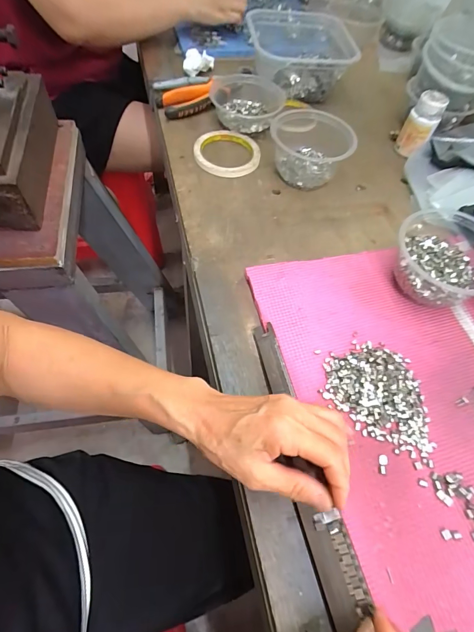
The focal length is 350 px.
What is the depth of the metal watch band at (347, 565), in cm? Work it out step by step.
Endpoints: (324, 512), (367, 617)
Physical size: about 8.5 cm
Size in pixels = sqrt((367 - 324)^2 + (617 - 512)^2) = 113 px
Depth = focal length * physical size / size in pixels = 350 * 8.5 / 113 = 26.3 cm
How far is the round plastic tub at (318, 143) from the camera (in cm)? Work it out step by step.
Endpoints: (271, 138), (357, 138)
Physical size: about 12.2 cm
Size in pixels = 357 - 271 = 86 px
Depth = focal length * physical size / size in pixels = 350 * 12.2 / 86 = 49.7 cm
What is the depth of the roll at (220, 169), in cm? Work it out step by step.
Endpoints: (193, 154), (260, 154)
Physical size: about 10.0 cm
Size in pixels = 260 - 193 = 67 px
Depth = focal length * physical size / size in pixels = 350 * 10.0 / 67 = 52.2 cm
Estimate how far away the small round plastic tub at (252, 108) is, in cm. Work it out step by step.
Endpoints: (209, 96), (286, 96)
Physical size: about 12.2 cm
Size in pixels = 286 - 209 = 77 px
Depth = focal length * physical size / size in pixels = 350 * 12.2 / 77 = 55.5 cm
